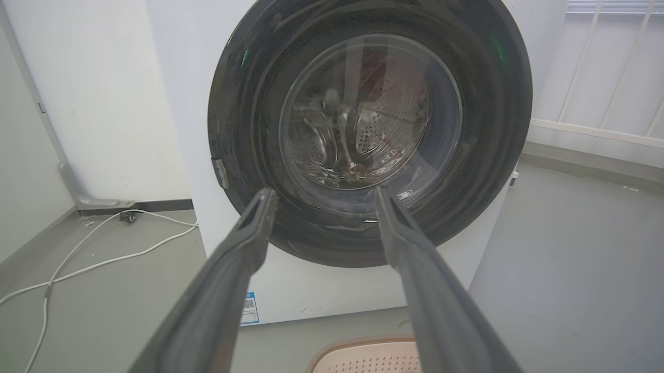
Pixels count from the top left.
Prompt: I'd like the distance from the camera to point (115, 299). I need it in millimeters.
Response: 695 millimeters.

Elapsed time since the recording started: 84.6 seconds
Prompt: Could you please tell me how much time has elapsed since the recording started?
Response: 84.6 seconds have elapsed since the recording started.

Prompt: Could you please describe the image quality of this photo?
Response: Slightly hazy and soft

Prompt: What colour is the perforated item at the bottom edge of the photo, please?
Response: Pale pink or beige

Prompt: Camera-to-holed metal drum seen at (373, 130) range? I need it in millimeters.
Response: 471 millimeters.

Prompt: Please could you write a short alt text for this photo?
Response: A gripper points towards the round door of a white front-loading washing machine.

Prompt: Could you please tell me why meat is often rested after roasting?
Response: Resting lets the juices settle back through the meat, so it stays moist when carved.

